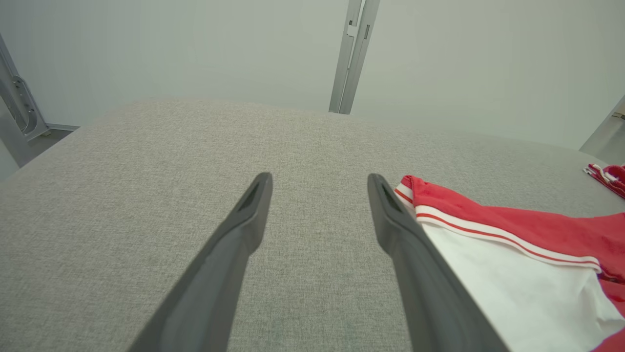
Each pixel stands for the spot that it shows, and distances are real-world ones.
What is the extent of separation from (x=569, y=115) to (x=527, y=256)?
3.112 feet

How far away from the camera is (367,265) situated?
0.657ft

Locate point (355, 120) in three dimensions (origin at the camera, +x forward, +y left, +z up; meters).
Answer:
(0.438, -0.079, 0.086)

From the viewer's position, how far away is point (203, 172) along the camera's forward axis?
25.9 centimetres

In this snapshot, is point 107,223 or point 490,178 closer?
point 107,223

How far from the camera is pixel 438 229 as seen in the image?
210 mm

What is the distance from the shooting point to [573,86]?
2.376 ft

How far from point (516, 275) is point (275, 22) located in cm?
70.8

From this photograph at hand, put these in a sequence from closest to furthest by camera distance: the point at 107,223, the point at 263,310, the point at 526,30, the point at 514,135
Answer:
the point at 263,310 < the point at 107,223 < the point at 526,30 < the point at 514,135

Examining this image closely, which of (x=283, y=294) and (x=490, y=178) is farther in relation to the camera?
(x=490, y=178)

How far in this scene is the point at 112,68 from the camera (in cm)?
69.6

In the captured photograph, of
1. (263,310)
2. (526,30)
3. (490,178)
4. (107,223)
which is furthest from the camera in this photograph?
(526,30)

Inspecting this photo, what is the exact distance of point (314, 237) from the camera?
21.3 centimetres

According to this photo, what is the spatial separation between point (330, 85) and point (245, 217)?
2.337ft

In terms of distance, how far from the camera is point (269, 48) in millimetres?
670

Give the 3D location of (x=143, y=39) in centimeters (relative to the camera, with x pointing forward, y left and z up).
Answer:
(65.0, 48.2, 36.3)

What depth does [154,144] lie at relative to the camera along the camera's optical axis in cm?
29.1

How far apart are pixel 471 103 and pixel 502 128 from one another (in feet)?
0.562

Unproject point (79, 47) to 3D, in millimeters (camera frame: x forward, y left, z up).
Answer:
(657, 690, 352)

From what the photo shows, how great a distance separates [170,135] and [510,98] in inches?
37.62

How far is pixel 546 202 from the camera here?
0.306m

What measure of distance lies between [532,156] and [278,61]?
645 millimetres

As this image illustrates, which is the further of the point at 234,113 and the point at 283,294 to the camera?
the point at 234,113
